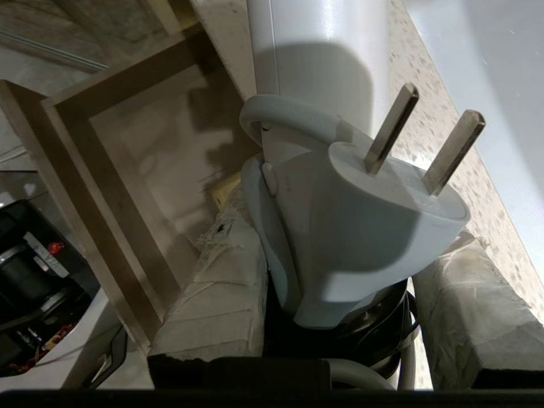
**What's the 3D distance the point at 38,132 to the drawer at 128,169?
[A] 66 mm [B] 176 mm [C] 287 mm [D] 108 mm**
B

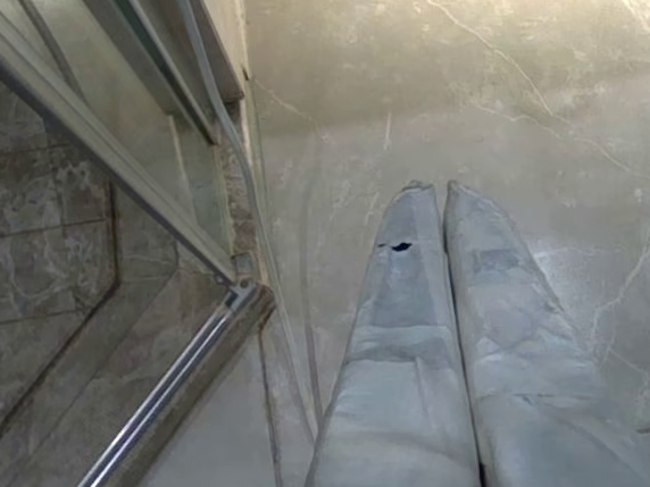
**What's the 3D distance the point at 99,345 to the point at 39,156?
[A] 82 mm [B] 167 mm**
B

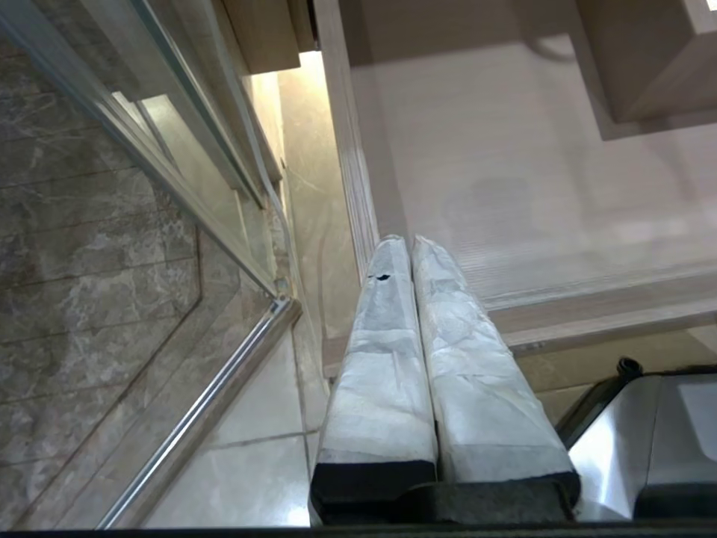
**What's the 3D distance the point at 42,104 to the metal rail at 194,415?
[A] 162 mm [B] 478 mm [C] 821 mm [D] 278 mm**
B

